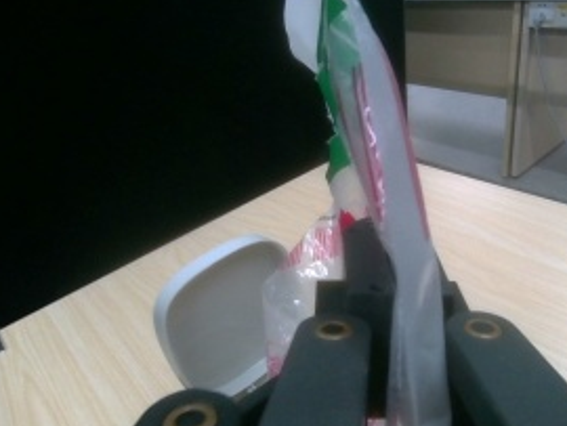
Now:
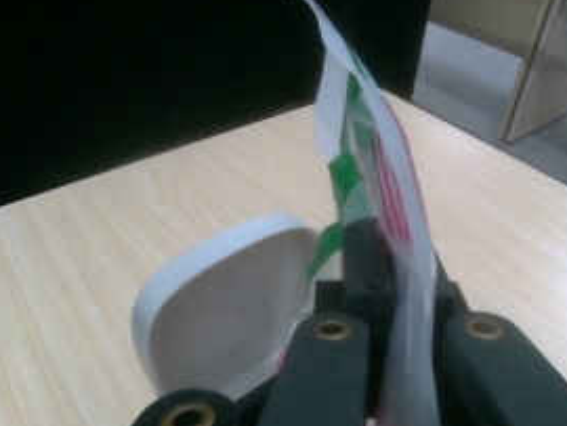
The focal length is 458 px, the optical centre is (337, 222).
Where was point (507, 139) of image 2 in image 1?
[511, 175]
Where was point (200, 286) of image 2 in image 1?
[198, 286]
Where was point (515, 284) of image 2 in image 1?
[499, 287]
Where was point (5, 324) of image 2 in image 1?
[66, 391]
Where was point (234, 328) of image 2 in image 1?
[231, 323]
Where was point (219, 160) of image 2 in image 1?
[230, 233]
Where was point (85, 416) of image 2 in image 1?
out of view
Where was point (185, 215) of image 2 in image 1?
hidden
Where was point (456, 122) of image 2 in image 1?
[460, 169]
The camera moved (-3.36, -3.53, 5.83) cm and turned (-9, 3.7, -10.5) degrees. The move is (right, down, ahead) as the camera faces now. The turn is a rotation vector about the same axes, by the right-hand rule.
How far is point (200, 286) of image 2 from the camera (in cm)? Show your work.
Same point in image 1: (198, 286)
Lens distortion: small
Corrected for the turn = (198, 286) rotated by (9, -3.7, 10.5) degrees = (163, 185)
Shift in y = 185 − 286 = -101 px
Pixels from centre = 185 − 222 = -37 px
Depth = (focal length × move down − pixels from centre × move ahead) / shift = (458 × (-3.53) − (-37) × 5.83) / (-101) = (-1616.74 − (-215.71)) / (-101) = -1401.03 / (-101) = 13.9 cm
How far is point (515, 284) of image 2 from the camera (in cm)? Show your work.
Same point in image 1: (499, 287)
Lens distortion: small
Corrected for the turn = (499, 287) rotated by (9, -3.7, 10.5) degrees = (457, 239)
Shift in x = 457 − 515 = -58 px
Pixels from centre = 457 − 337 = 120 px
Depth = (focal length × move right − pixels from centre × move ahead) / shift = (458 × (-3.36) − 120 × 5.83) / (-58) = (-1538.88 − 699.6) / (-58) = -2238.48 / (-58) = 38.6 cm
